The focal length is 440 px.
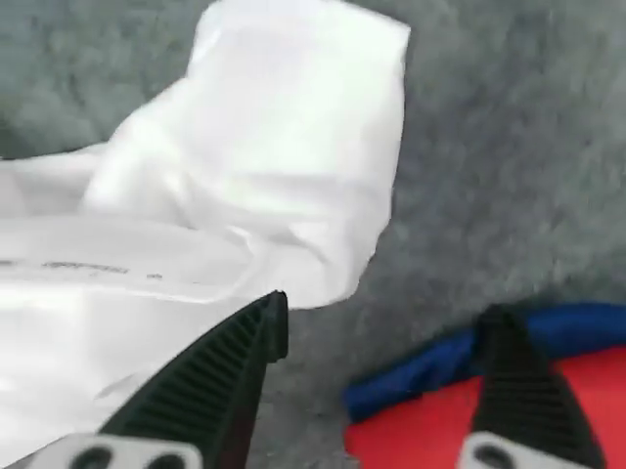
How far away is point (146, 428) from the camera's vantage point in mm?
80

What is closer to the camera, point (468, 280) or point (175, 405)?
point (175, 405)

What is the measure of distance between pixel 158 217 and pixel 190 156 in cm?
3.0

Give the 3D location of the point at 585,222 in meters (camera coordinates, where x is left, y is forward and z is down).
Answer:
(-0.138, 0.233, -0.007)

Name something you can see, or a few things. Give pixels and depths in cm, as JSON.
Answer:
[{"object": "white shirt", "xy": [245, 195], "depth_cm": 19.9}, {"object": "red shirt", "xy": [430, 434], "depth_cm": 19.8}]

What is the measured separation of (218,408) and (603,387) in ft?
0.539

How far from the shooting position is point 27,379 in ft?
0.634

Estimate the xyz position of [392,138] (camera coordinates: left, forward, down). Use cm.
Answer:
(-3.3, 20.8, -4.6)

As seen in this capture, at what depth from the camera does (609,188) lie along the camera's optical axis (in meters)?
0.231

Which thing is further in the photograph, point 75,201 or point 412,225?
point 412,225

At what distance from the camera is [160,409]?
0.277 feet

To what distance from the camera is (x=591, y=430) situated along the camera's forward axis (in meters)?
0.079

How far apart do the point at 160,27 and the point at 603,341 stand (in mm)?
243

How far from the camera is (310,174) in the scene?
0.661 ft

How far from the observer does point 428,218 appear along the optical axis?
0.221 metres

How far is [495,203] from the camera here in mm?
224

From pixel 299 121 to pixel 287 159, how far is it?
1.8 centimetres
